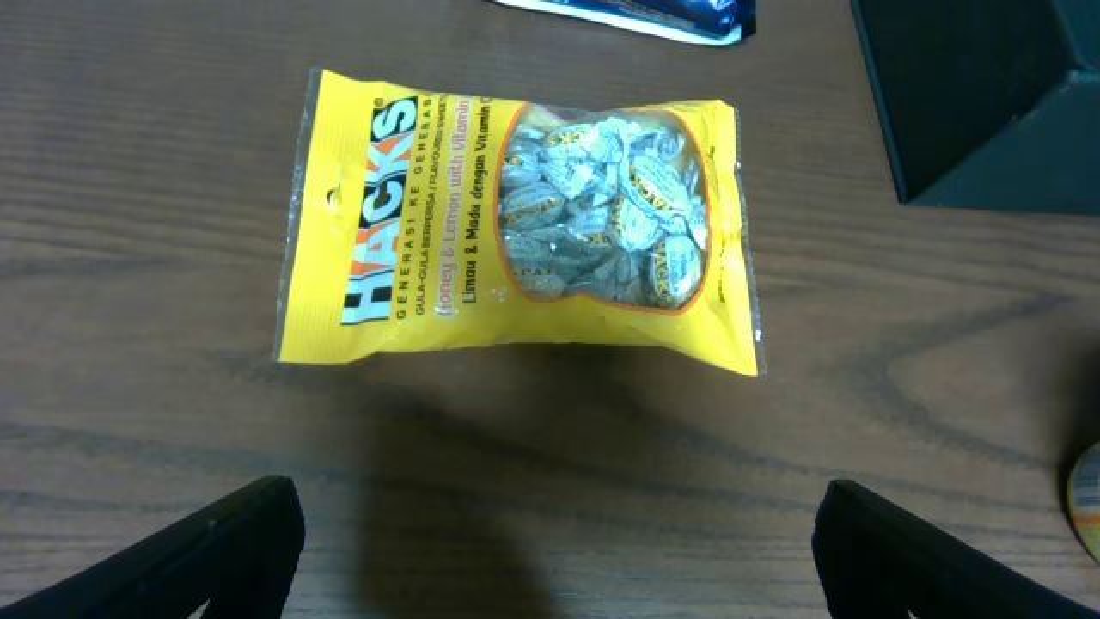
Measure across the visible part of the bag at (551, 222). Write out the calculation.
Actual span: about 16.6 cm
Edge pixels: (291, 216), (744, 228)
Apparent span = sqrt((744 - 291)^2 + (228 - 216)^2) = 453 px
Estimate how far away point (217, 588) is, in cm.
7.4
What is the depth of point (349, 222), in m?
0.20
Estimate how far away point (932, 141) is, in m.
0.23
